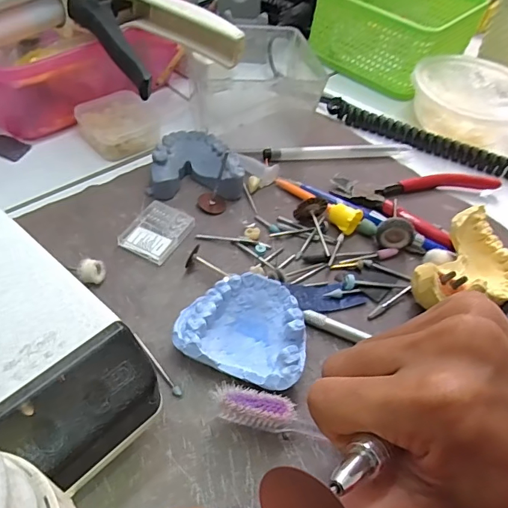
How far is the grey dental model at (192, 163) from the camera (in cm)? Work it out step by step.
Edges: (150, 171), (244, 171)
Physical size ≈ 6.9 cm
Size in the image = 244 − 150 = 94 px
Focal length ≈ 460 px
Depth = focal length × physical size / size in the image = 460 × 6.9 / 94 = 33.8 cm
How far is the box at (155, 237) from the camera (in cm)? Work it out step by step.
Edges: (176, 208), (136, 255)
Physical size ≈ 4.1 cm
Size in the image = √((176 − 136)² + (255 − 208)²) = 62 px
Depth = focal length × physical size / size in the image = 460 × 4.1 / 62 = 30.4 cm
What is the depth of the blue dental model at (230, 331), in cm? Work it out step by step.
Edges: (172, 332), (306, 331)
Physical size ≈ 7.4 cm
Size in the image = √((306 − 172)² + (332 − 331)²) = 134 px
Depth = focal length × physical size / size in the image = 460 × 7.4 / 134 = 25.4 cm
